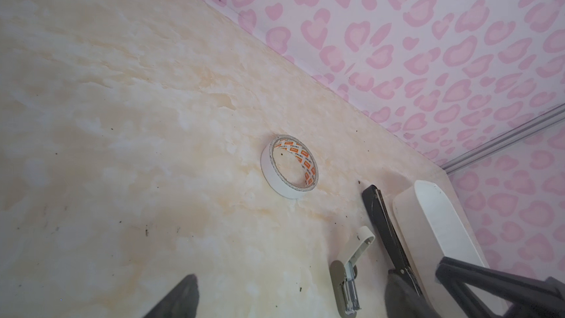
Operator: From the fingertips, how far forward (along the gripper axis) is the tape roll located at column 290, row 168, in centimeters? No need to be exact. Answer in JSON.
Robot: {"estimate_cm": 25}
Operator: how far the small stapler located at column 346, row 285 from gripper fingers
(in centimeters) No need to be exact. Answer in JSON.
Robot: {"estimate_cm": 23}
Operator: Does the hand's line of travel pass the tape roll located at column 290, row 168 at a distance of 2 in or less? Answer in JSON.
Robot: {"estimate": false}
